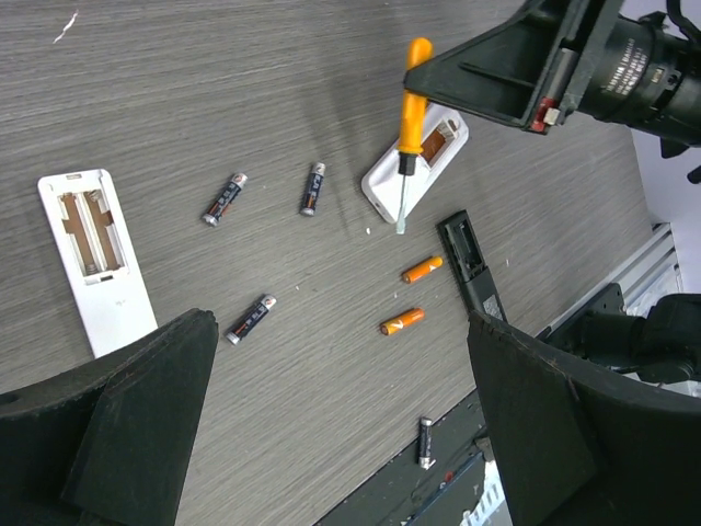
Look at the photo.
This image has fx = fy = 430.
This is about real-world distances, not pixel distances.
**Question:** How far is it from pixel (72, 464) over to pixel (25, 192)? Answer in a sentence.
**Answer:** It comes to 8.8 inches.

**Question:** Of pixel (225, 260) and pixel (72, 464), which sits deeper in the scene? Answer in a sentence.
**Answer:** That's pixel (225, 260).

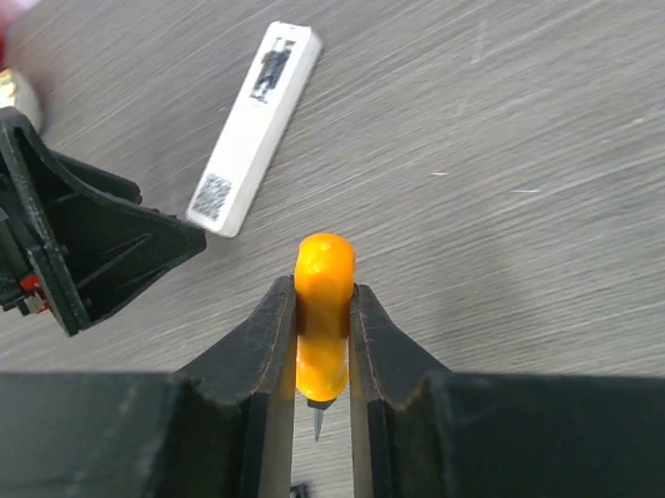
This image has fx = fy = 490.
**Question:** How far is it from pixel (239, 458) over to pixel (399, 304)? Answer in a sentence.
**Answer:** It comes to 8.7 inches.

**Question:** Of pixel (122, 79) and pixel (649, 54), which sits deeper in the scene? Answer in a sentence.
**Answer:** That's pixel (122, 79).

